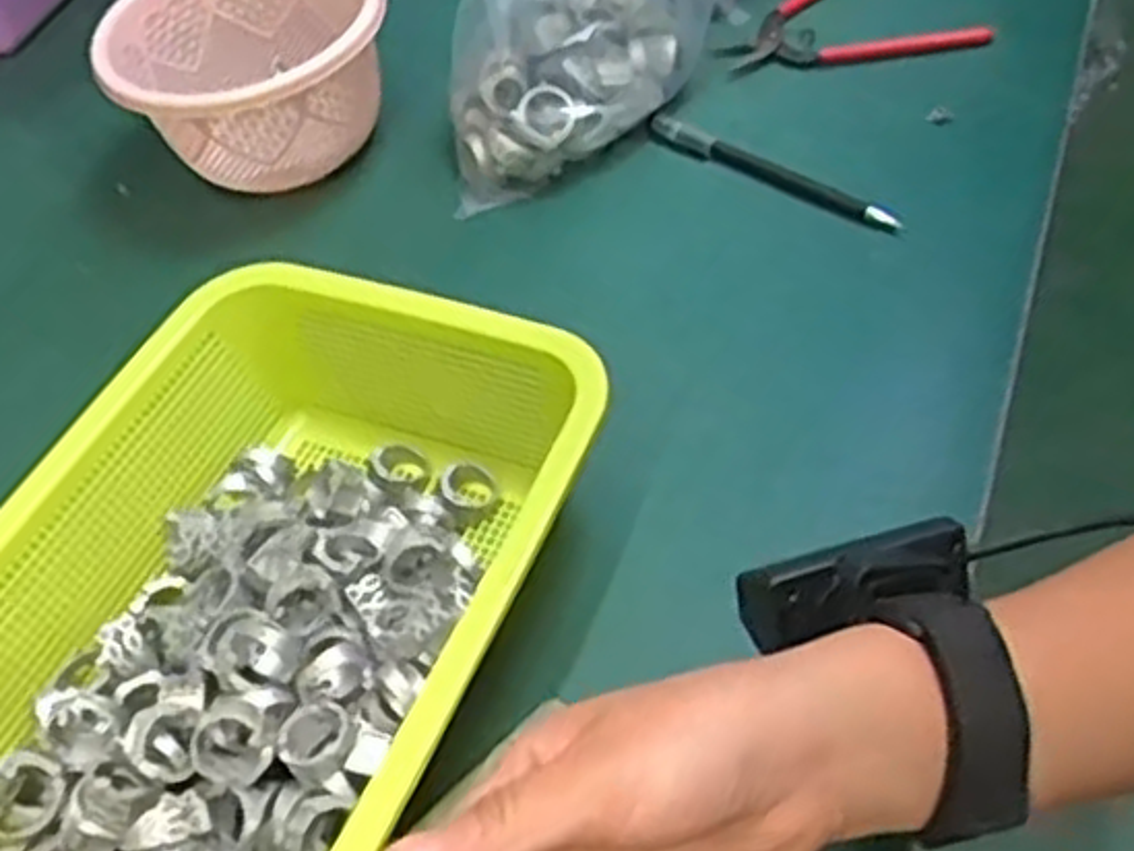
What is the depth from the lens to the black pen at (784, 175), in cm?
62.9
